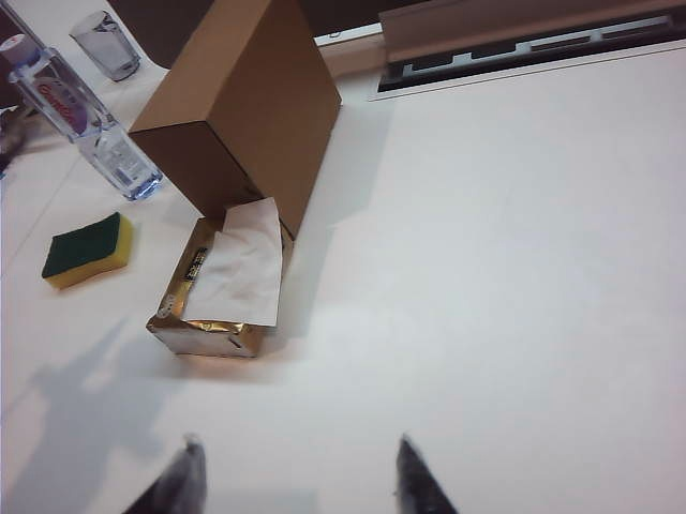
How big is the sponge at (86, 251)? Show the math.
Actual size ~ 11.7 cm
Edge pixels: (42, 269), (132, 234)
Size in pixels = sqrt((132 - 42)**2 + (269 - 234)**2) = 97 px
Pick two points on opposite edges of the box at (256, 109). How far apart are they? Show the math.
Actual size ~ 20.7 cm
Edge pixels: (164, 79), (329, 134)
Size in pixels = sqrt((329 - 164)**2 + (134 - 79)**2) = 174 px
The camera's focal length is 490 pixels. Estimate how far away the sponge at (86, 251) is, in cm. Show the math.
Distance = focal length * actual size / size in pixels = 490 * 11.7 / 97 = 59.1 cm
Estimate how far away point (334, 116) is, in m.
0.643
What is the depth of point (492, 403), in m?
0.375
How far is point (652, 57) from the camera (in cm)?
53.3
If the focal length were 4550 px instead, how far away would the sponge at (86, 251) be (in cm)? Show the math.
Distance = focal length * actual size / size in pixels = 4550 * 11.7 / 97 = 548.8 cm
